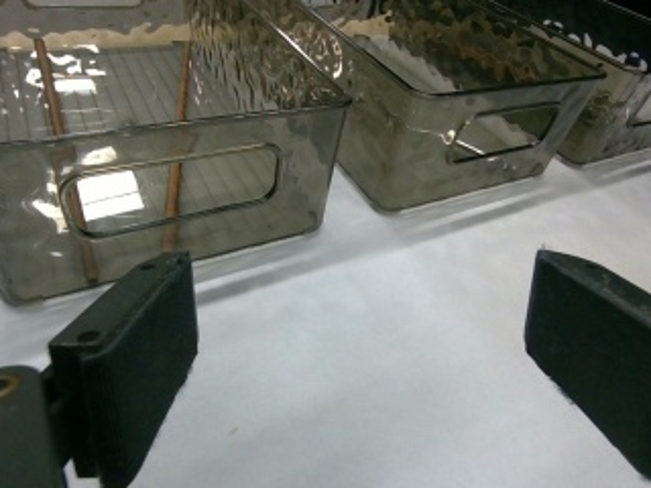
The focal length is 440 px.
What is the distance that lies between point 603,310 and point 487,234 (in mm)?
198

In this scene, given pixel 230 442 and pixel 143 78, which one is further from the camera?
pixel 143 78

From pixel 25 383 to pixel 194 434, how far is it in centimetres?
10.7

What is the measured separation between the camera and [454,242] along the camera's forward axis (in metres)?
0.253

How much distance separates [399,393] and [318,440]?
0.129ft

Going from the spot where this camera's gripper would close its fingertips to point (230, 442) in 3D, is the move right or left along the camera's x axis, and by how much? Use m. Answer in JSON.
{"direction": "left", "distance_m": 0.044}

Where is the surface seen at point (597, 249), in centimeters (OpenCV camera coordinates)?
(16.7, 0.3, 27.0)

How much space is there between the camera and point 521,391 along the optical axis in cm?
19.0

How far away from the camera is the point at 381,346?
19.5 centimetres

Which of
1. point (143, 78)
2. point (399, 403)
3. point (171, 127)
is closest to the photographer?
point (171, 127)

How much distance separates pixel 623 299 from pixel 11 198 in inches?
6.84

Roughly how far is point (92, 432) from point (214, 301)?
5.34 inches

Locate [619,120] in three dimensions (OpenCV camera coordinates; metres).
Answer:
(0.214, -0.089, 0.317)

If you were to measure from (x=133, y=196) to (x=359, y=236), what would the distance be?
0.399 feet

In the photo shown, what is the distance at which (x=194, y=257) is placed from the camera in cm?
20.9

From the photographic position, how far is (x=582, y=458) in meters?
0.172

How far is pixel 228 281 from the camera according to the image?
209mm

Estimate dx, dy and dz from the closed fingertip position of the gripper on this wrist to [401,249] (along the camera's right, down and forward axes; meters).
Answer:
(0.032, -0.005, 0.130)

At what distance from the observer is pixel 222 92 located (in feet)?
1.083

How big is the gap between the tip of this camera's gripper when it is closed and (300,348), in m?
0.086

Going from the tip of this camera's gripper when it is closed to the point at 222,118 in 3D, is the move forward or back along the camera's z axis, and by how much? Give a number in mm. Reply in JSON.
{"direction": "forward", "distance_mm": 51}

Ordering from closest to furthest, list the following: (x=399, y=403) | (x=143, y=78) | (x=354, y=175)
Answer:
(x=399, y=403)
(x=354, y=175)
(x=143, y=78)

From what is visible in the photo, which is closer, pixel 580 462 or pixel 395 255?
pixel 580 462

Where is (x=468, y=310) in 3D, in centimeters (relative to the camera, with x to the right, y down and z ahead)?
(7.1, 3.3, 21.9)

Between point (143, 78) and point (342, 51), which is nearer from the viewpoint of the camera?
point (342, 51)

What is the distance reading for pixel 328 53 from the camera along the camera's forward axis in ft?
0.867

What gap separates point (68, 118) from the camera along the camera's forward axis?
11.02 inches
